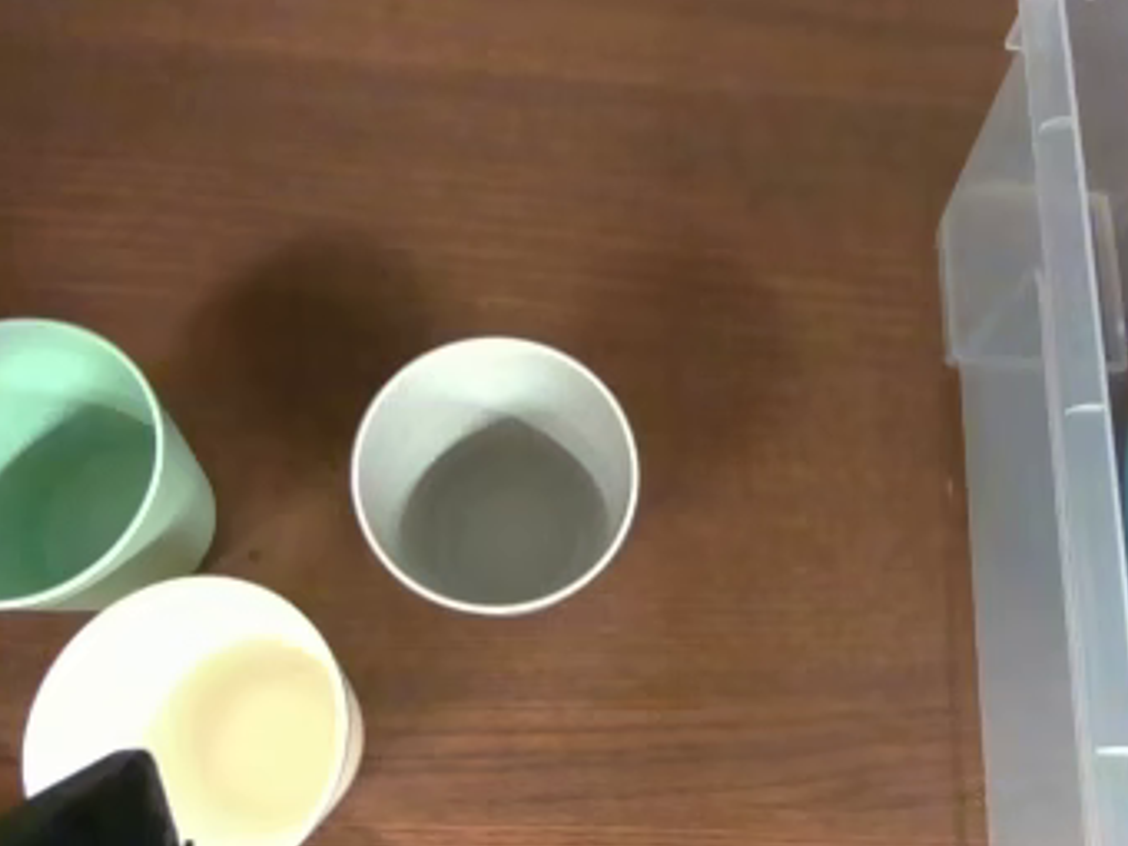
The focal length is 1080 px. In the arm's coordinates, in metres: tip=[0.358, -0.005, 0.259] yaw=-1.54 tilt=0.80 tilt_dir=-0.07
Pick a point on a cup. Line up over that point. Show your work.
Cup: at (31, 499)
Going straight down, the gripper lands at: (604, 801)
Gap right in the picture ≈ -0.189 m
Gap up in the picture ≈ 0.089 m
Picture right, in the arm's axes = (cos(yaw), sin(yaw)) = (cos(-1.54), sin(-1.54)) = (0.031, -1.000)
Picture up, in the arm's axes = (-sin(yaw), cos(yaw)) = (1.000, 0.031)
Move = gap right * picture right + gap up * picture up = -0.189 * (0.031, -1.000) + 0.089 * (1.000, 0.031) = (0.083, 0.192) m
New position = tip + move = (0.358, -0.005) + (0.083, 0.192) = (0.441, 0.187) m
Distance to move = sqrt(0.083^2 + 0.192^2) = 0.209 m
Lined up before the move (within 0.02 m)? 0.209 >= 0.02, so no
